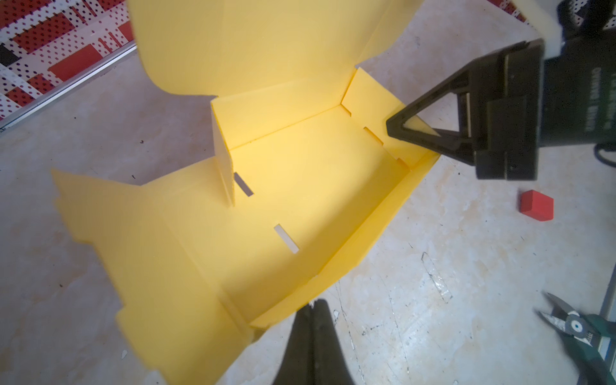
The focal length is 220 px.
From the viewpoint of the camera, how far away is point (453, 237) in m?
0.283

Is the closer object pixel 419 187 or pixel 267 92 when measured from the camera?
pixel 267 92

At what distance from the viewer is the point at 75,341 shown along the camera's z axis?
8.78 inches

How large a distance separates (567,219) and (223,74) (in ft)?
1.496

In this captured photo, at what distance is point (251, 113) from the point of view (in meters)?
0.149

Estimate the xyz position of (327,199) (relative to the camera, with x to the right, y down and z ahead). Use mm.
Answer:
(13, 7, 177)

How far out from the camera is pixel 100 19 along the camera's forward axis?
338 millimetres

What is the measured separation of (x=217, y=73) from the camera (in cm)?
10.4

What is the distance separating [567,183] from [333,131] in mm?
377

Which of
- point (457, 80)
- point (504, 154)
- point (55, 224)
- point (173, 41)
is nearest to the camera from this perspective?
point (173, 41)

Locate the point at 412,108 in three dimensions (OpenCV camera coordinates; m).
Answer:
(0.086, -0.066, 0.185)

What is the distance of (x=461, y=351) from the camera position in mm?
243

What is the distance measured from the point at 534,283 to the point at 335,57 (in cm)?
35.0

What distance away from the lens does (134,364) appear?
22.0cm

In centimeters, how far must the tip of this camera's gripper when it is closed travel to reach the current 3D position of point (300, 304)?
0.7

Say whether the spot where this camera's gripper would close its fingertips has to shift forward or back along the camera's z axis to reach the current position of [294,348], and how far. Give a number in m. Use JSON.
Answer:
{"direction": "back", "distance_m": 0.028}

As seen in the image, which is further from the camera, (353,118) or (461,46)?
(461,46)

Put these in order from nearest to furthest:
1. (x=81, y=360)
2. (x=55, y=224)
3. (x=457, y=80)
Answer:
1. (x=457, y=80)
2. (x=81, y=360)
3. (x=55, y=224)

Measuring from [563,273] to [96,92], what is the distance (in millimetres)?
680

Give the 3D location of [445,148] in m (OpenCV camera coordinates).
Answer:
(0.107, -0.032, 0.173)

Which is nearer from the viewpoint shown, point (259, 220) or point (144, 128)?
point (259, 220)

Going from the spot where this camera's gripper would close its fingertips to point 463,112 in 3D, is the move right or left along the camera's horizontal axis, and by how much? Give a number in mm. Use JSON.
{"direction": "right", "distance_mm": 109}

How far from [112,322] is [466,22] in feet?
2.287

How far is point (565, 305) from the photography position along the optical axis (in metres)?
0.256

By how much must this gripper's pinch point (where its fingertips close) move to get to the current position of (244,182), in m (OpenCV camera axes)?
(-0.048, -0.056, 0.063)

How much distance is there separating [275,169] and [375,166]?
3.82 inches

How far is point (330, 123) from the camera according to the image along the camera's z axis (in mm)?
216
